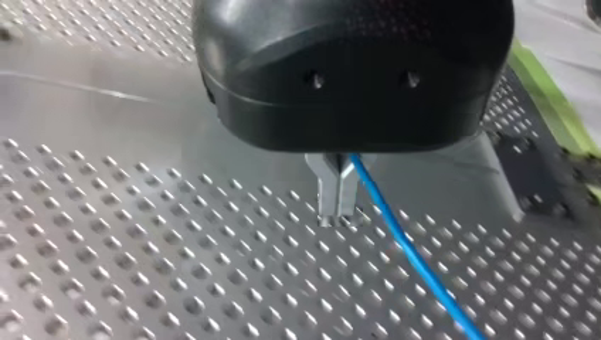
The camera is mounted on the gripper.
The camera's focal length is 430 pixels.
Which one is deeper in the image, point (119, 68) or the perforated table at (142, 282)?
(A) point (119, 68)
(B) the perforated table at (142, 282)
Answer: A
